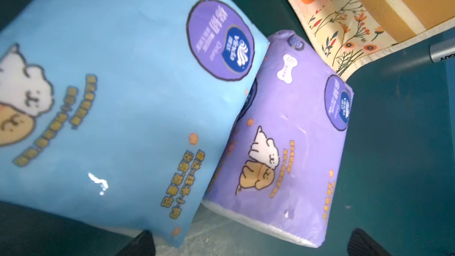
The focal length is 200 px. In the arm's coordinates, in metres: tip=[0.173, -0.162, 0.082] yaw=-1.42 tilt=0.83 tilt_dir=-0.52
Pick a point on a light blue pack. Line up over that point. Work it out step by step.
Light blue pack: pixel (111, 84)
Spot straight below the gripper: (240, 218)
Gap right in the picture ≈ -0.061 m
Gap up in the picture ≈ 0.059 m
Picture right, in the arm's axes = (cos(yaw), sin(yaw)) = (cos(-1.42), sin(-1.42)) = (0.150, -0.989)
Picture up, in the arm's axes = (-sin(yaw), cos(yaw)) = (0.989, 0.150)
Move = gap right × picture right + gap up × picture up = -0.061 × (0.150, -0.989) + 0.059 × (0.989, 0.150) = (0.049, 0.069) m
Goal = tip + move = (0.173, -0.162) + (0.049, 0.069) = (0.222, -0.093) m
Length of the move = √(0.049² + 0.069²) = 0.085 m
Lined up before moving (within 0.02 m)? 0.085 ≥ 0.02, so no
